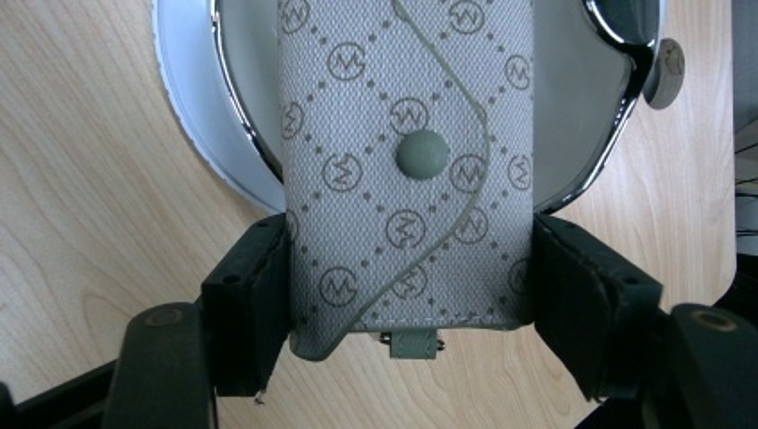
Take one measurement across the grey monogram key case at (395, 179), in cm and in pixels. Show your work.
Actual size: about 5.4 cm
Opposite edges: (285, 179), (531, 179)
Size in the image = 531 - 285 = 246 px
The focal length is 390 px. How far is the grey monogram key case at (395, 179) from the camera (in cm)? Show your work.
Distance = focal length * actual size / size in the image = 390 * 5.4 / 246 = 8.6 cm
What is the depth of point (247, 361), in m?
0.069
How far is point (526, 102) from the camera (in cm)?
8.5
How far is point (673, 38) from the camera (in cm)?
28.1
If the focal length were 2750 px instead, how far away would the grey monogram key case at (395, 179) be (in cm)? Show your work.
Distance = focal length * actual size / size in the image = 2750 * 5.4 / 246 = 60.4 cm
